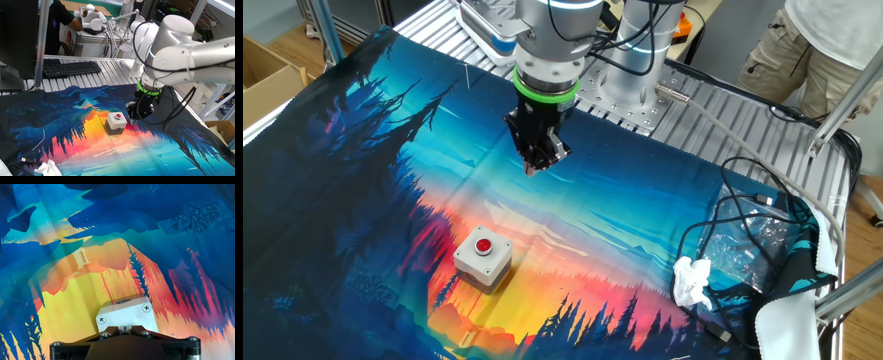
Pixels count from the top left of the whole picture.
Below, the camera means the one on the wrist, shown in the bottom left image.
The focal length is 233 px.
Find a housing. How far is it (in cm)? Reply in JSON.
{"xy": [126, 314], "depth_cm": 30.3}
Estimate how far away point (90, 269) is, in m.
0.378
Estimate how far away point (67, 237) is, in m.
0.372
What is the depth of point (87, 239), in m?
0.375
